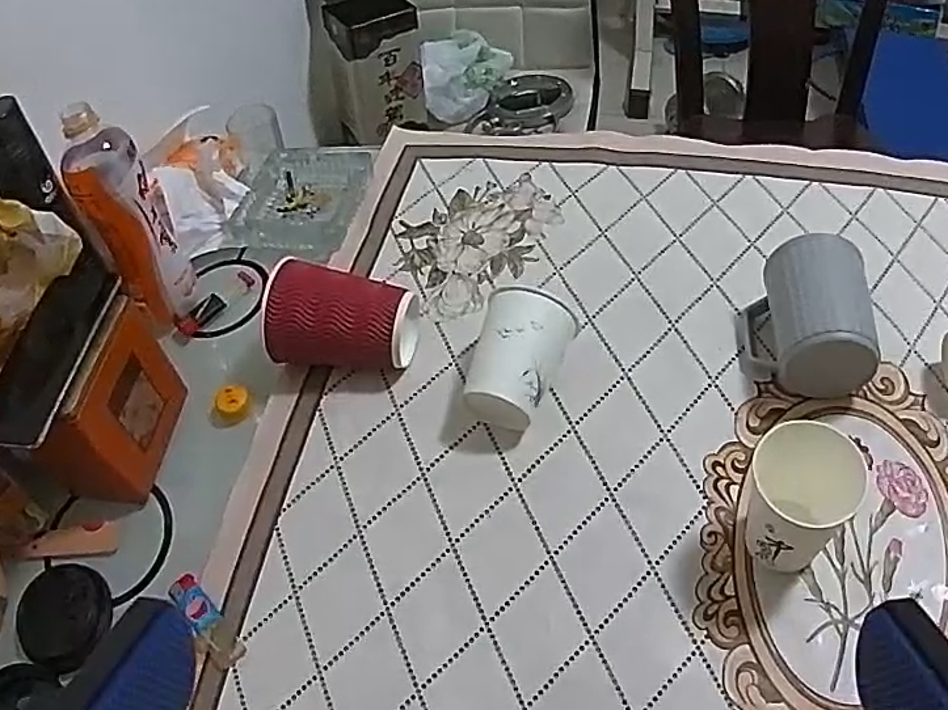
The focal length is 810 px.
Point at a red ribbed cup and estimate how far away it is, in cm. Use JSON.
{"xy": [328, 316], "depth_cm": 59.1}
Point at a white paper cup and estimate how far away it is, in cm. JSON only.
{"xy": [809, 482], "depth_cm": 45.2}
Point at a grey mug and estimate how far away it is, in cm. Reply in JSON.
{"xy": [824, 328], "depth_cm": 53.3}
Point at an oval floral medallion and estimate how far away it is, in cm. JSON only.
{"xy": [918, 541], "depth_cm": 50.1}
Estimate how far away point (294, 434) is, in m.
0.605
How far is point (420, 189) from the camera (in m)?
0.780
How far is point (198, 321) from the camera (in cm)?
68.9
